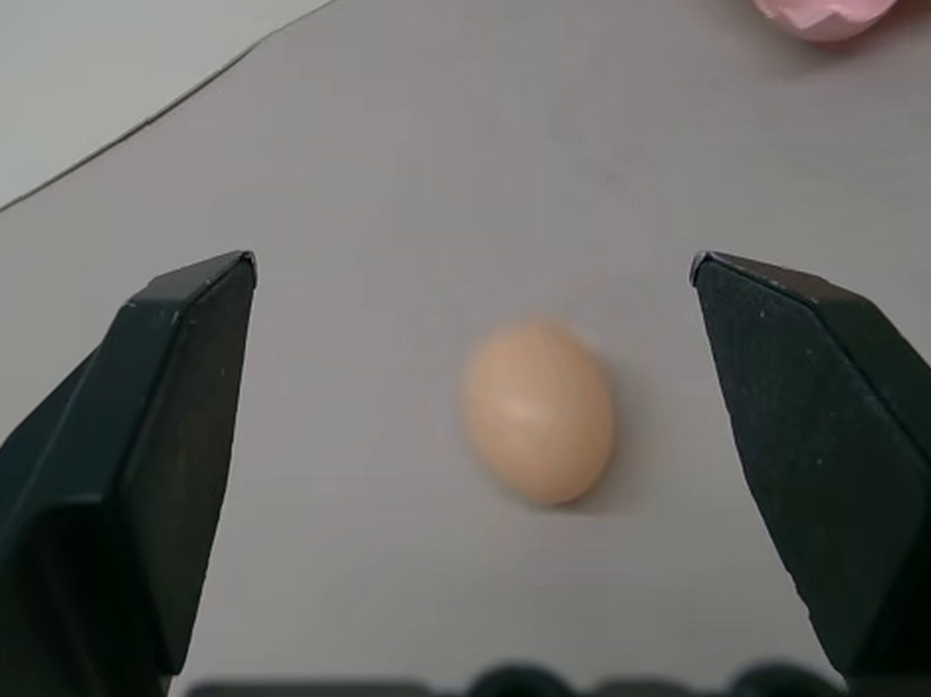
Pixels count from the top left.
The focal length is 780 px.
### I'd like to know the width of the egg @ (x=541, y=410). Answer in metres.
0.038

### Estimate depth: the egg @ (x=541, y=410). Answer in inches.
7.3

